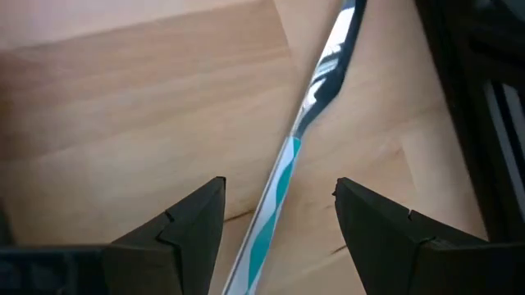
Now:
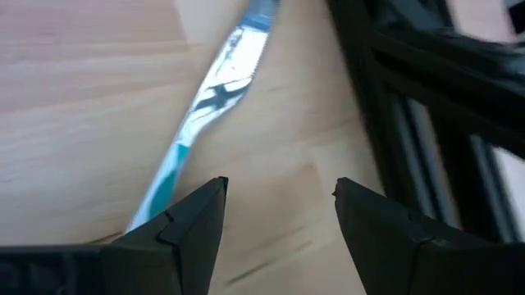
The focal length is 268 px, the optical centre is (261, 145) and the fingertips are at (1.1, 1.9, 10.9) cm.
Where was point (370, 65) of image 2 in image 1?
[462, 53]
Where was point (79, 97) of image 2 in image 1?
[212, 103]
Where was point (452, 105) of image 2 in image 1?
out of view
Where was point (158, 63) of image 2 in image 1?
[269, 68]
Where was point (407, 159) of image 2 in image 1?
[500, 143]
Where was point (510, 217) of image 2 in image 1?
out of view
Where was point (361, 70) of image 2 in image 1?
[448, 59]
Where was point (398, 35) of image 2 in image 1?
[489, 21]
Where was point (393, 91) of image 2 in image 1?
[487, 77]
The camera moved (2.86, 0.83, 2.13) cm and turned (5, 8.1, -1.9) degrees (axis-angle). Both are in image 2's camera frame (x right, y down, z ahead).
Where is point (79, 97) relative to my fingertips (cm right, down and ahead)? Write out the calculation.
Match in image 1: (212, 103)
Lens distortion: small
Corrected for the turn = (212, 103) rotated by (-5, -8.1, 1.9) degrees = (173, 123)
Parallax in x = 173 - 79 = 94 px
Pixels from centre = 173 - 261 = -88 px
Depth = (focal length * move right - pixels from centre * move ahead) / parallax = (268 * 2.86 - (-88) * 2.13) / 94 = (766.48 - (-187.44)) / 94 = 953.92 / 94 = 10.1 cm
Right of the camera ≈ -7.0 cm
Down from the camera ≈ -1.9 cm
From the fingertips = (right, down, depth) - fingertips = (-7.0, -1.9, 10.1) - (1.1, 1.9, 10.9) = (-8.1, -3.8, -0.8) cm
Would the fingertips close on that exact spot? no
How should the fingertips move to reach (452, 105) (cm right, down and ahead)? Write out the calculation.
Match in image 1: out of view, so can't triangulate
Estimated depth ≈ 10.9 cm
Right of the camera ≈ 7.9 cm
Down from the camera ≈ -1.7 cm
From the fingertips = (right, down, depth) - fingertips = (7.9, -1.7, 10.9) - (1.1, 1.9, 10.9) = (6.8, -3.6, 0.0) cm
Would the fingertips close on that exact spot? no
